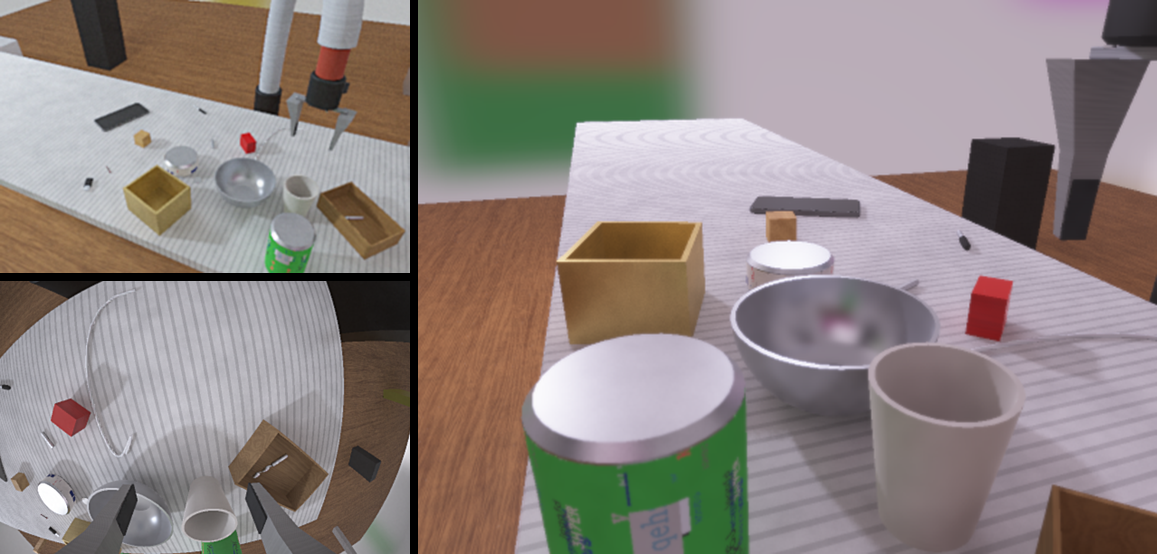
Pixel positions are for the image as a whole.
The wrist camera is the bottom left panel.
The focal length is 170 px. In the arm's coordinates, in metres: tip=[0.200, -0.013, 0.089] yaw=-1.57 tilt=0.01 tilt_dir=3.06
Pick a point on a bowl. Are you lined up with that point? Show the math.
Bowl: pixel (144, 517)
Going straight down, the gripper lands at: (190, 432)
Offset right in the picture ≈ -0.084 m
Offset up in the picture ≈ -0.157 m
Picture right, in the arm's axes = (cos(yaw), sin(yaw)) = (cos(-1.57), sin(-1.57)) = (0.001, -1.000)
Picture up, in the arm's axes = (-sin(yaw), cos(yaw)) = (1.000, 0.001)
Move = offset right × picture right + offset up × picture up = -0.084 × (0.001, -1.000) + (-0.157) × (1.000, 0.001) = (-0.157, 0.084) m
Target = tip + move = (0.200, -0.013) + (-0.157, 0.084) = (0.043, 0.071) m
Length of the move = √((-0.157)² + 0.084²) = 0.178 m
Lined up (within 0.02 m)? 0.178 ≥ 0.02, so no
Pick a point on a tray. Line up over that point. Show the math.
Tray: pixel (281, 476)
Going straight down, the gripper lands at: (190, 432)
Offset right in the picture ≈ 0.149 m
Offset up in the picture ≈ -0.077 m
Picture right, in the arm's axes = (cos(yaw), sin(yaw)) = (cos(-1.57), sin(-1.57)) = (0.001, -1.000)
Picture up, in the arm's axes = (-sin(yaw), cos(yaw)) = (1.000, 0.001)
Move = offset right × picture right + offset up × picture up = 0.149 × (0.001, -1.000) + (-0.077) × (1.000, 0.001) = (-0.077, -0.149) m
Target = tip + move = (0.200, -0.013) + (-0.077, -0.149) = (0.123, -0.162) m
Length of the move = √((-0.077)² + (-0.149)²) = 0.168 m
Lined up to begin with (within 0.02 m)? 0.168 ≥ 0.02, so no
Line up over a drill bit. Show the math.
Drill bit: pixel (272, 464)
Going straight down, the gripper lands at: (190, 432)
Offset right in the picture ≈ 0.123 m
Offset up in the picture ≈ -0.049 m
Picture right, in the arm's axes = (cos(yaw), sin(yaw)) = (cos(-1.57), sin(-1.57)) = (0.001, -1.000)
Picture up, in the arm's axes = (-sin(yaw), cos(yaw)) = (1.000, 0.001)
Move = offset right × picture right + offset up × picture up = 0.123 × (0.001, -1.000) + (-0.049) × (1.000, 0.001) = (-0.049, -0.123) m
Target = tip + move = (0.200, -0.013) + (-0.049, -0.123) = (0.151, -0.136) m
Length of the move = √((-0.049)² + (-0.123)²) = 0.132 m
Lined up to begin with (within 0.02 m)? 0.132 ≥ 0.02, so no
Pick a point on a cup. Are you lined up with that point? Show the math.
Cup: pixel (207, 520)
Going straight down, the gripper lands at: (190, 432)
Offset right in the picture ≈ 0.023 m
Offset up in the picture ≈ -0.120 m
Picture right, in the arm's axes = (cos(yaw), sin(yaw)) = (cos(-1.57), sin(-1.57)) = (0.001, -1.000)
Picture up, in the arm's axes = (-sin(yaw), cos(yaw)) = (1.000, 0.001)
Move = offset right × picture right + offset up × picture up = 0.023 × (0.001, -1.000) + (-0.120) × (1.000, 0.001) = (-0.120, -0.023) m
Target = tip + move = (0.200, -0.013) + (-0.120, -0.023) = (0.080, -0.036) m
Length of the move = √((-0.120)² + (-0.023)²) = 0.122 m
Lined up (within 0.02 m)? 0.122 ≥ 0.02, so no
